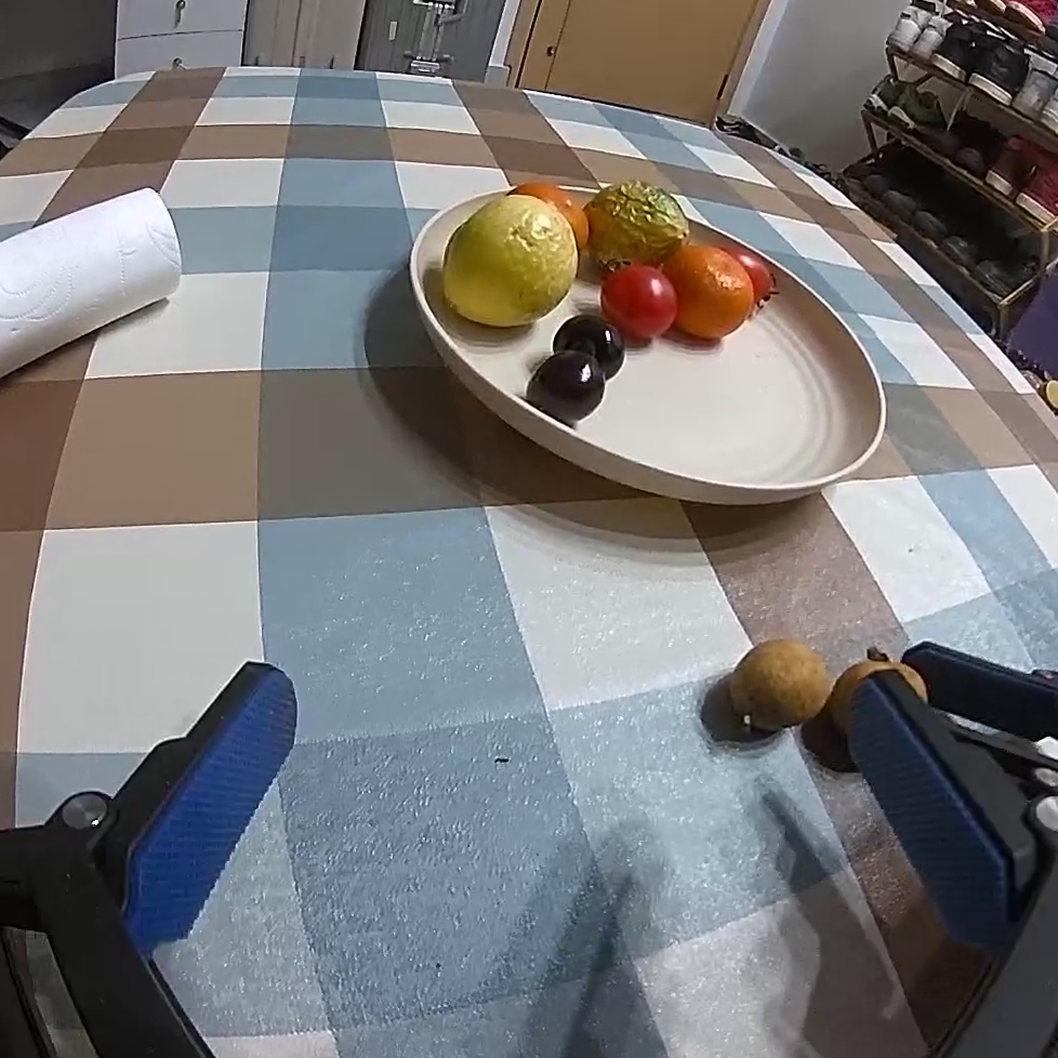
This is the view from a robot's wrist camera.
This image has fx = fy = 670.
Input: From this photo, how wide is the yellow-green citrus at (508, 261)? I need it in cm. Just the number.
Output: 5.8
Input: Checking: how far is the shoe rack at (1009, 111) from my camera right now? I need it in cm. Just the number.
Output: 135.3
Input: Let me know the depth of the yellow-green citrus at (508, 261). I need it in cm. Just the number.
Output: 26.2
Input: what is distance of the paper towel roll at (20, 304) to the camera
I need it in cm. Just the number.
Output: 18.4
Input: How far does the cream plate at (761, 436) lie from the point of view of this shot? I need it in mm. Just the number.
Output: 298
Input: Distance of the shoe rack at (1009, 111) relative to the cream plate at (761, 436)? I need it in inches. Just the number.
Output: 72.8
